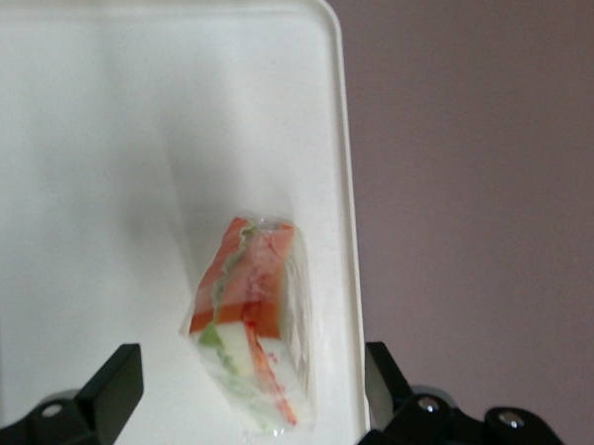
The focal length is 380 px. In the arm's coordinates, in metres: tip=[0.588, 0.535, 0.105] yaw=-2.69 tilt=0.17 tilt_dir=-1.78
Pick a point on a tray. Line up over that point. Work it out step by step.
Tray: pixel (130, 120)
Spot straight below the gripper: (255, 336)
Offset right in the picture ~ -0.083 m
Offset up in the picture ~ 0.122 m
Picture right, in the arm's axes = (cos(yaw), sin(yaw)) = (cos(-2.69), sin(-2.69)) = (-0.900, -0.436)
Picture up, in the arm's axes = (-sin(yaw), cos(yaw)) = (0.436, -0.900)
Move = offset right * picture right + offset up * picture up = -0.083 * (-0.900, -0.436) + 0.122 * (0.436, -0.900) = (0.128, -0.074) m
Goal = tip + move = (0.588, 0.535) + (0.128, -0.074) = (0.716, 0.461) m
Length of the move = sqrt(0.128**2 + (-0.074)**2) = 0.148 m
Lined up before moving (within 0.02 m)? 0.148 >= 0.02, so no
